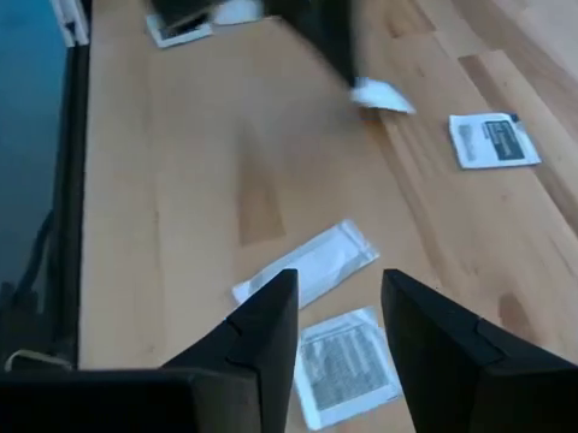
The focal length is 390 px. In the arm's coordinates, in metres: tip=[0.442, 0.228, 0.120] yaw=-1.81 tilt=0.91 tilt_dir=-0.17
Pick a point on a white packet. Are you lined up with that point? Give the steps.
White packet: pixel (337, 253)
Spot straight below the gripper: (348, 365)
Offset right in the picture ~ -0.003 m
Offset up in the picture ~ 0.067 m
Picture right, in the arm's axes = (cos(yaw), sin(yaw)) = (cos(-1.81), sin(-1.81)) = (-0.237, -0.972)
Picture up, in the arm's axes = (-sin(yaw), cos(yaw)) = (0.972, -0.237)
Move = offset right * picture right + offset up * picture up = -0.003 * (-0.237, -0.972) + 0.067 * (0.972, -0.237) = (0.066, -0.013) m
Target = tip + move = (0.442, 0.228) + (0.066, -0.013) = (0.508, 0.215) m
Length of the move = sqrt(0.066**2 + (-0.013)**2) = 0.067 m
Lined up (within 0.02 m)? 0.067 >= 0.02, so no
